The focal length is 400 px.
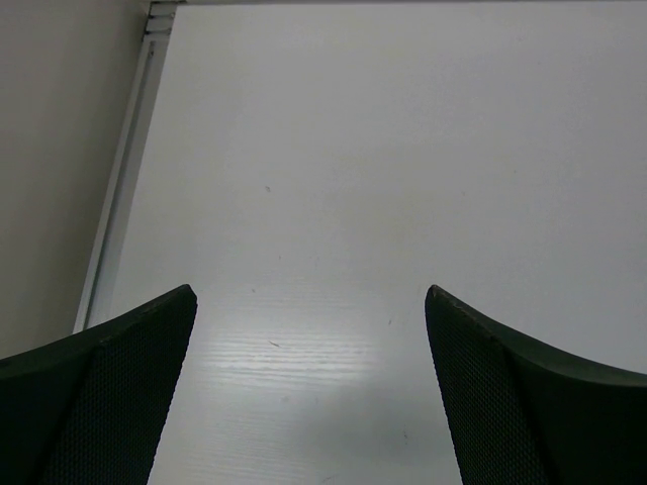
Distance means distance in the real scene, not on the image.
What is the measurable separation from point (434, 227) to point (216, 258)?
0.760 ft

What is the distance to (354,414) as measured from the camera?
363mm

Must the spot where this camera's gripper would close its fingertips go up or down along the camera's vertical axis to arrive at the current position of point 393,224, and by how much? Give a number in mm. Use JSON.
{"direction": "up", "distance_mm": 39}

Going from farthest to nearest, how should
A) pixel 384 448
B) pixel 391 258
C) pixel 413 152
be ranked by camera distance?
pixel 413 152 > pixel 391 258 > pixel 384 448

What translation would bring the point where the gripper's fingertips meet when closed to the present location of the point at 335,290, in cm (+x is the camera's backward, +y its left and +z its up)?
(-25.3, -1.8, -2.8)

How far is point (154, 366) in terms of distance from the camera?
0.112 meters

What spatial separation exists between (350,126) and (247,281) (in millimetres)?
215

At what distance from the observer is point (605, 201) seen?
418mm

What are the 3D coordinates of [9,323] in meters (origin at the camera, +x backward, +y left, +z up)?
(-0.368, 0.294, -0.073)

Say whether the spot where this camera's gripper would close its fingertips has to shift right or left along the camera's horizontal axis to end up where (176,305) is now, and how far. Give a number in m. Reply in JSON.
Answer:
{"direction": "left", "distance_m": 0.042}

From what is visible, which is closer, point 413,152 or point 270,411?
point 270,411

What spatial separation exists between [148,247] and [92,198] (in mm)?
110

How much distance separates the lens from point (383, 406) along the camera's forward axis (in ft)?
1.193

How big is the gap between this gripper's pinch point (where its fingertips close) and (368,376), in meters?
0.252

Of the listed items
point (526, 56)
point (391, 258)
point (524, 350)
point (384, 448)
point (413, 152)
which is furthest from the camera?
point (526, 56)

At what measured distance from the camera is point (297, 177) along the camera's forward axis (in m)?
0.448

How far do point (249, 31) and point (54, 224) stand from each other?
0.340 m

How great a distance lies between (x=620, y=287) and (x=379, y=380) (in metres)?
0.256

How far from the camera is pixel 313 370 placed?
37.8cm

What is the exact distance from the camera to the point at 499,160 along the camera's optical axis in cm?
44.1

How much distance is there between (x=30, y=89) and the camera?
0.387m

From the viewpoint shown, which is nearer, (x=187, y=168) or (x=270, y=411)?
(x=270, y=411)

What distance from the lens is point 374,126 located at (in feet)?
1.522

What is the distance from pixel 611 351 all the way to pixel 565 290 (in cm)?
6.6

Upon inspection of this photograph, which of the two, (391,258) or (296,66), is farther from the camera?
(296,66)

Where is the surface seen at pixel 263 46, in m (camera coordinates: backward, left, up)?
(-0.513, 0.078, 0.259)

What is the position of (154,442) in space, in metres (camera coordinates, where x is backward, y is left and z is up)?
(-0.113, 0.049, -0.056)
